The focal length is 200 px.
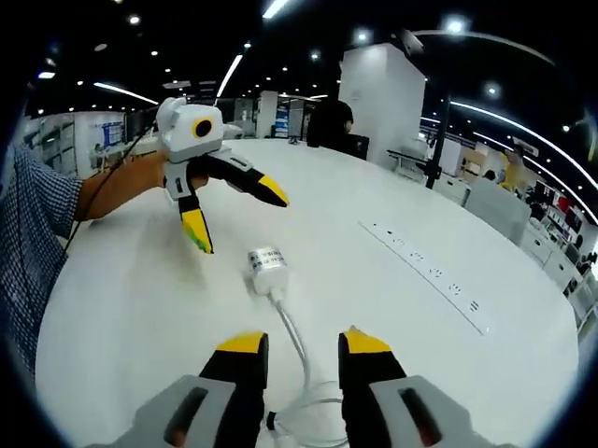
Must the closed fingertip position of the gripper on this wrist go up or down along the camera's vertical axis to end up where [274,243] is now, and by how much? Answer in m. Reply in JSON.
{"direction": "up", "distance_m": 0.044}

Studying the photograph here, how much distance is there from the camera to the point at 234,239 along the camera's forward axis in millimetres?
282

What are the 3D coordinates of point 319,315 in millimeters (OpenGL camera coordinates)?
(18, -81, -187)

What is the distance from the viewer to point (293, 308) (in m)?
0.192

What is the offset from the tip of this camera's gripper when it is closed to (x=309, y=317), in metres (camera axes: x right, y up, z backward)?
(-0.003, -0.027, -0.056)

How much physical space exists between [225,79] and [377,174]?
654.9cm

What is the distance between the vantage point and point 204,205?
0.367 meters

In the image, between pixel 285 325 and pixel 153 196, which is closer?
pixel 285 325

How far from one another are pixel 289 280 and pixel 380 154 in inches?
108.11

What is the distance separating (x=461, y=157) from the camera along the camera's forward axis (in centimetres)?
154.9

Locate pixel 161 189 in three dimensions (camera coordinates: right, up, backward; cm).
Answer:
(-39.2, 12.9, -43.8)

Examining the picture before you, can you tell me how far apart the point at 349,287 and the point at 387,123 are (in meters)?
2.801

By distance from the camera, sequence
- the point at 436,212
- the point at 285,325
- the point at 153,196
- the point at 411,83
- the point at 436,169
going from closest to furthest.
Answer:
the point at 285,325 < the point at 153,196 < the point at 436,212 < the point at 436,169 < the point at 411,83

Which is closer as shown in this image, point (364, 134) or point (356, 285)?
point (356, 285)

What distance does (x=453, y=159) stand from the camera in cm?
157.6

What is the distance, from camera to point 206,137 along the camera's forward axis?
206 millimetres

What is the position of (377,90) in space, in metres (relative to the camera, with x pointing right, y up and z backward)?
(1.051, 2.027, -2.048)

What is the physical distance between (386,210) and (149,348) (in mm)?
503

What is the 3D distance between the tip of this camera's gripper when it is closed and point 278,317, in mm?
67

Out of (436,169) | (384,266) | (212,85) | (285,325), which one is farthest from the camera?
(212,85)

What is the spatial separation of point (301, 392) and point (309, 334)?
58 mm

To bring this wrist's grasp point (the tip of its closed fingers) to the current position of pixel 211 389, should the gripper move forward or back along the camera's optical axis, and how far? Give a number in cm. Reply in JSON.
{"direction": "back", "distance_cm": 7.9}

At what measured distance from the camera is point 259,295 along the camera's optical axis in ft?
0.659

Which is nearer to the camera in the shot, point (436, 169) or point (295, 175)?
point (295, 175)

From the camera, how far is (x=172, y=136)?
175 mm

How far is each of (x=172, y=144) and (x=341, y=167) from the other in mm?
732

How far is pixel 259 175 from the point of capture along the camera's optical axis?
25.4 cm
